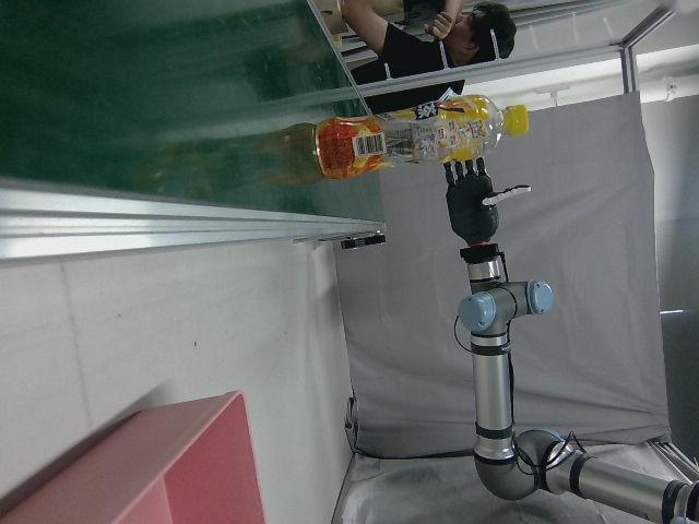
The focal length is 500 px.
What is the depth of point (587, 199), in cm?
145.8
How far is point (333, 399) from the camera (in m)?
1.350
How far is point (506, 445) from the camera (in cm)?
107.3
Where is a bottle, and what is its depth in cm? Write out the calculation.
Pixel: (460, 128)
Opposite edges: (418, 106), (427, 160)
Size in pixels = sqrt((427 - 418)^2 + (160 - 106)^2) = 55 px
Physical size: about 6.2 cm
Depth = focal length * physical size / size in pixels = 500 * 6.2 / 55 = 56.4 cm
